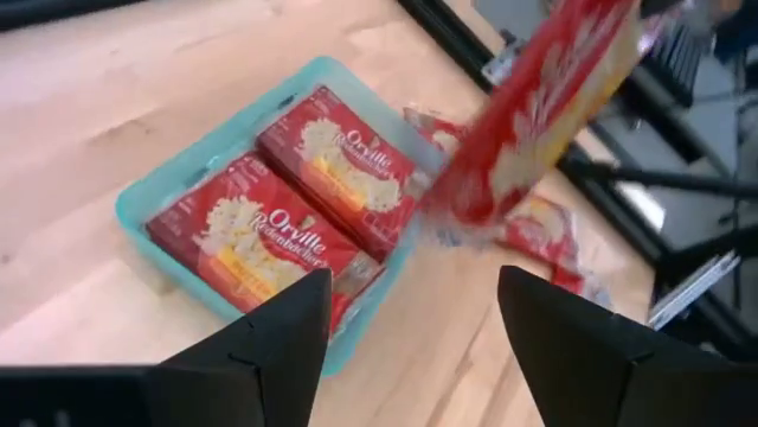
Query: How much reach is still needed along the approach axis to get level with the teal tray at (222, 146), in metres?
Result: 0.213
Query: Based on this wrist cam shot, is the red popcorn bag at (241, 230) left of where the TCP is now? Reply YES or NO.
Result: YES
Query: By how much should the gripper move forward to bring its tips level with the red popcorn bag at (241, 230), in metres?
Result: 0.178
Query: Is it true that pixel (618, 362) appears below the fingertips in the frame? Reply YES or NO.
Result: YES
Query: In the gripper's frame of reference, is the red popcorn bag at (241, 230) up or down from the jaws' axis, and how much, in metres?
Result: down by 0.055
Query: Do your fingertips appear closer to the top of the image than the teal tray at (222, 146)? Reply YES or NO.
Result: NO
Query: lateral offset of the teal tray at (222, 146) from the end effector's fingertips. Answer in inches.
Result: left by 5.5
